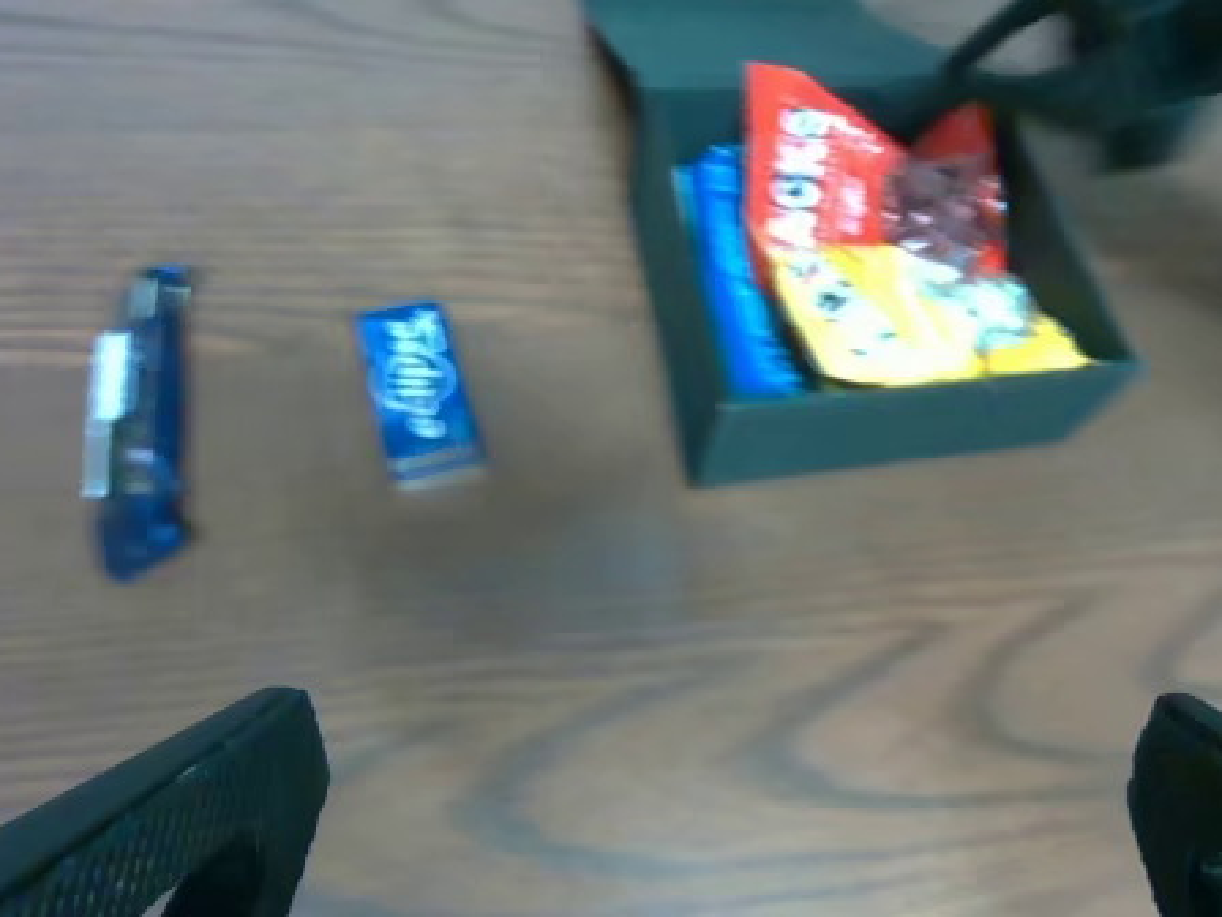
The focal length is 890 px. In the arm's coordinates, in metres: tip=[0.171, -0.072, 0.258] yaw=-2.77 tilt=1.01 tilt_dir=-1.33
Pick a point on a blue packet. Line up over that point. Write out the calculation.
Blue packet: pixel (765, 375)
Where the gripper would land: (571, 887)
Gap right in the picture ≈ 0.064 m
Gap up in the picture ≈ 0.199 m
Picture right, in the arm's axes = (cos(yaw), sin(yaw)) = (cos(-2.77), sin(-2.77)) = (-0.932, -0.363)
Picture up, in the arm's axes = (-sin(yaw), cos(yaw)) = (0.363, -0.932)
Move = gap right × picture right + gap up × picture up = 0.064 × (-0.932, -0.363) + 0.199 × (0.363, -0.932) = (0.013, -0.209) m
Goal = tip + move = (0.171, -0.072) + (0.013, -0.209) = (0.184, -0.281) m
Length of the move = √(0.013² + (-0.209)²) = 0.209 m
Lined up already (within 0.02 m)? 0.209 ≥ 0.02, so no
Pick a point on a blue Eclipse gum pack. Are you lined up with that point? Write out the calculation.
Blue Eclipse gum pack: pixel (421, 402)
Where the gripper would land: (571, 887)
Gap right in the picture ≈ -0.083 m
Gap up in the picture ≈ 0.186 m
Picture right, in the arm's axes = (cos(yaw), sin(yaw)) = (cos(-2.77), sin(-2.77)) = (-0.932, -0.363)
Picture up, in the arm's axes = (-sin(yaw), cos(yaw)) = (0.363, -0.932)
Move = gap right × picture right + gap up × picture up = -0.083 × (-0.932, -0.363) + 0.186 × (0.363, -0.932) = (0.145, -0.143) m
Goal = tip + move = (0.171, -0.072) + (0.145, -0.143) = (0.316, -0.215) m
Length of the move = √(0.145² + (-0.143)²) = 0.204 m
Lined up (within 0.02 m)? 0.204 ≥ 0.02, so no
